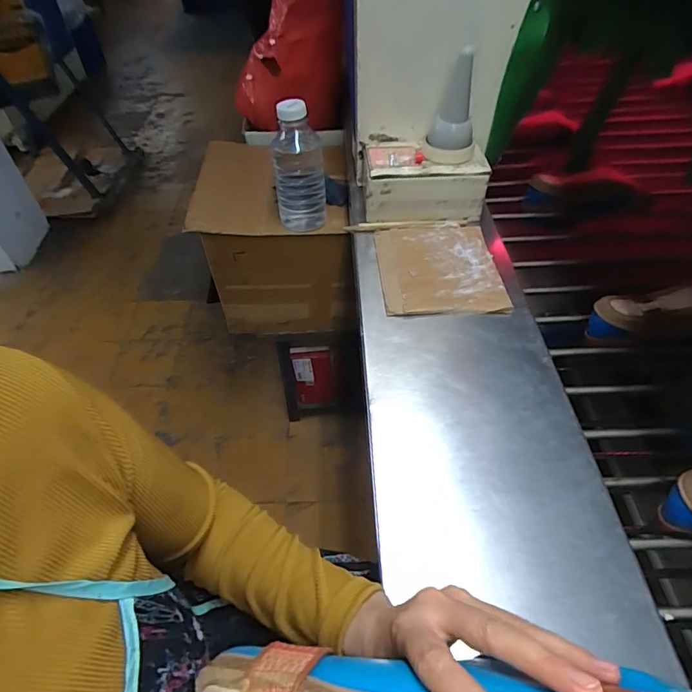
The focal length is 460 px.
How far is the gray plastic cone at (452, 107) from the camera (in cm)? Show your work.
Opposite edges: (462, 48), (461, 164)
Physical size ≈ 17.1 cm
Size in the image = sqrt((462 - 461)^2 + (164 - 48)^2) = 116 px
Depth = focal length * physical size / size in the image = 460 * 17.1 / 116 = 67.8 cm
